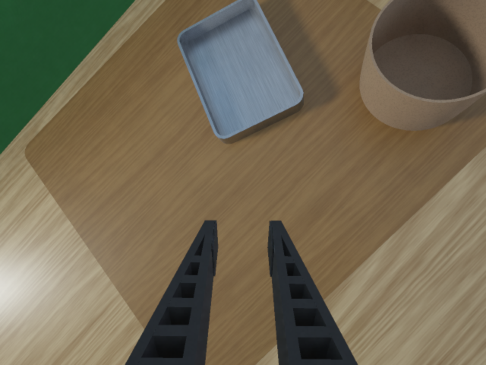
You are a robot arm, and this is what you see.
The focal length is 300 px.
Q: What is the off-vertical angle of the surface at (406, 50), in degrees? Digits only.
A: 90
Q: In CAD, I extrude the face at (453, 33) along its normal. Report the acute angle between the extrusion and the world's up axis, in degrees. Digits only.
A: 87
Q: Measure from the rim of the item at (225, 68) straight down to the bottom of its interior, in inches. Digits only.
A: 0.8
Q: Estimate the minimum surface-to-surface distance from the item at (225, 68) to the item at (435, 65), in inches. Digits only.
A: 2.6
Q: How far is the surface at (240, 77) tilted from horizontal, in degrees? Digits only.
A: 0
